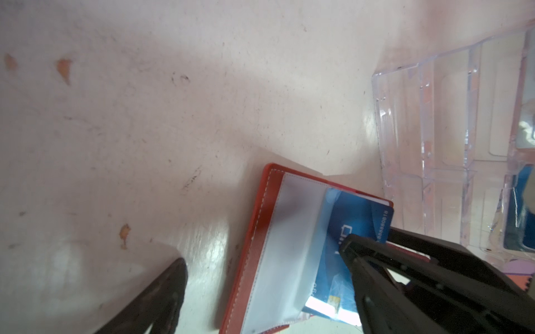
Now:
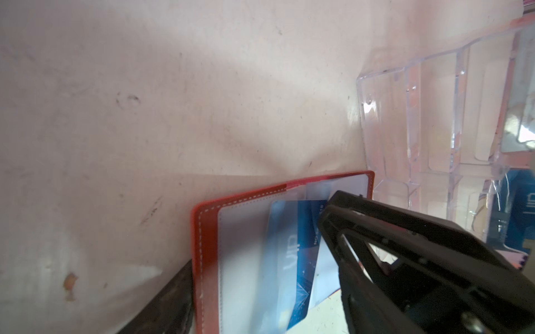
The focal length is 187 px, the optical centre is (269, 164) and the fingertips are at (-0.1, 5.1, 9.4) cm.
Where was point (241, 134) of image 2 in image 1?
[269, 118]
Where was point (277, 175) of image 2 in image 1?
[299, 159]
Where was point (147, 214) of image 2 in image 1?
[188, 180]
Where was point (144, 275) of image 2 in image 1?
[182, 236]
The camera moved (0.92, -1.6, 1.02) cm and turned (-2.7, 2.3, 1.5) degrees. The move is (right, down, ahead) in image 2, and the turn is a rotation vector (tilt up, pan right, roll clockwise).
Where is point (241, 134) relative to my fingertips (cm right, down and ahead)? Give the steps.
Match in image 1: (269, 118)
Lens distortion: small
Corrected for the turn = (269, 118) rotated by (2.7, -2.3, -1.5) degrees = (260, 109)
Shift in y = 109 − 134 = -25 px
Pixels from centre = 109 − 164 = -55 px
Depth = (focal length × move down − pixels from centre × move ahead) ÷ shift = (187 × (-1.6) − (-55) × 1.02) ÷ (-25) = (-299.2 − (-56.1)) ÷ (-25) = -243.1 ÷ (-25) = 9.7 cm
Right of the camera ≈ -1.4 cm
Down from the camera ≈ -1.4 cm
Offset = (right, down, depth) − fingertips = (-1.4, -1.4, 9.7) − (-0.1, 5.1, 9.4) = (-1.3, -6.5, 0.3) cm
Between the fingers? no
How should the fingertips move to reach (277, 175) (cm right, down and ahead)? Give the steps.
Match in image 1: (299, 159)
Lens distortion: small
Corrected for the turn = (299, 159) rotated by (2.7, -2.3, -1.5) degrees = (291, 150)
Shift in y = 150 − 175 = -25 px
Pixels from centre = 150 − 164 = -14 px
Depth = (focal length × move down − pixels from centre × move ahead) ÷ shift = (187 × (-1.6) − (-14) × 1.02) ÷ (-25) = (-299.2 − (-14.28)) ÷ (-25) = -284.92 ÷ (-25) = 11.4 cm
Right of the camera = (x − centre x) × depth ÷ focal length = (277 − 269) × 11.4 ÷ 187 = 0.5 cm
Down from the camera = (y − centre y) × depth ÷ focal length = (175 − 164) × 11.4 ÷ 187 = 0.7 cm
Offset = (right, down, depth) − fingertips = (0.5, 0.7, 11.4) − (-0.1, 5.1, 9.4) = (0.6, -4.4, 2.0) cm
Between the fingers? no
